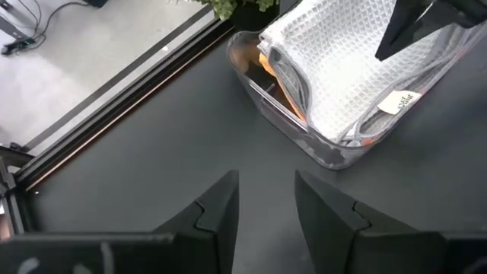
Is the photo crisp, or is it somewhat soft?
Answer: The photo is somewhat soft, with little fine detail.
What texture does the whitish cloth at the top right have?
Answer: It has a waffle-like texture of small repeating dimples.
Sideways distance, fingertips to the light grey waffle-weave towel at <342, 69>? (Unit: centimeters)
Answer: right 10.0
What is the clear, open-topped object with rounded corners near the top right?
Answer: A clear plastic bin
